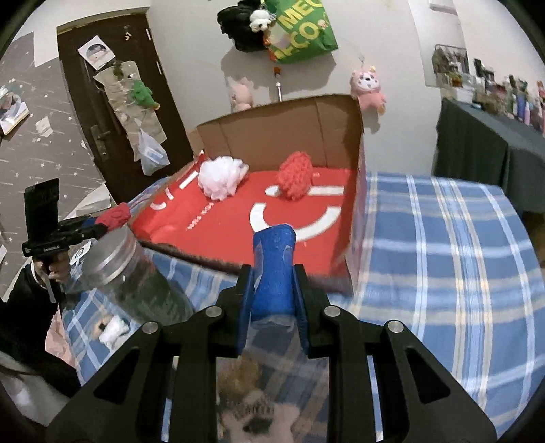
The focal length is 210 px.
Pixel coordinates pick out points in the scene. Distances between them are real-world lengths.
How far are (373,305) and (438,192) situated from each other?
223 millimetres

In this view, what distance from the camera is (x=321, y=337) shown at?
6.7 cm

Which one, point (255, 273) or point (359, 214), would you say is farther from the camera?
point (359, 214)

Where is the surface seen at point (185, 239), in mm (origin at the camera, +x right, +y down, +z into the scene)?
(-141, 37, 324)

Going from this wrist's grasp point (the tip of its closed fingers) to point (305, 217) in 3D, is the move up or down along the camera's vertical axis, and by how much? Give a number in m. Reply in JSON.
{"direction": "up", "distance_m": 0.036}

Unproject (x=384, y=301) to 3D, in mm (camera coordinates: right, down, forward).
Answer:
(106, 78, 164)

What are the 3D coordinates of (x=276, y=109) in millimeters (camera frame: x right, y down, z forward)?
(10, -195, 346)

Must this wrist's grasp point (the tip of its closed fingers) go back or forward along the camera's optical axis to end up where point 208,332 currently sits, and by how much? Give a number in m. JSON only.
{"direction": "back", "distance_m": 0.064}

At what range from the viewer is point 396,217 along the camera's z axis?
0.240m

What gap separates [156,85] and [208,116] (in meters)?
0.543

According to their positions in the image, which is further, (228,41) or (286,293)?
(228,41)

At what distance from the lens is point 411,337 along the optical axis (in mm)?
55

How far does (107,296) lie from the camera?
0.123m

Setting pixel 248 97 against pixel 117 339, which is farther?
pixel 248 97

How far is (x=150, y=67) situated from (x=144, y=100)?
1.210 ft

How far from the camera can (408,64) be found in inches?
26.37

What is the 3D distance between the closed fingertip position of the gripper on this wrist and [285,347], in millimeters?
84

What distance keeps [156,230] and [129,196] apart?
116.2 centimetres

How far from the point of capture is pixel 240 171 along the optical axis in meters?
0.391

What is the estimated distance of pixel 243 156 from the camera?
0.444m

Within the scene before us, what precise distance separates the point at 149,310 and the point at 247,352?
0.095m

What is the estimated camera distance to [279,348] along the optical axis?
160mm

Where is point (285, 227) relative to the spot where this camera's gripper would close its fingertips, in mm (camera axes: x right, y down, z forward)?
(9, -29, 14)

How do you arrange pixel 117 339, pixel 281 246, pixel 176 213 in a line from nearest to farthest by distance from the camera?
1. pixel 281 246
2. pixel 117 339
3. pixel 176 213

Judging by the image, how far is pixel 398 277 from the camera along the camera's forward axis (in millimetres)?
177

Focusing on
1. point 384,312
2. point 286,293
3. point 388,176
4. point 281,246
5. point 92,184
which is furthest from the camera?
point 92,184

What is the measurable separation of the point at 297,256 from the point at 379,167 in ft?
3.748
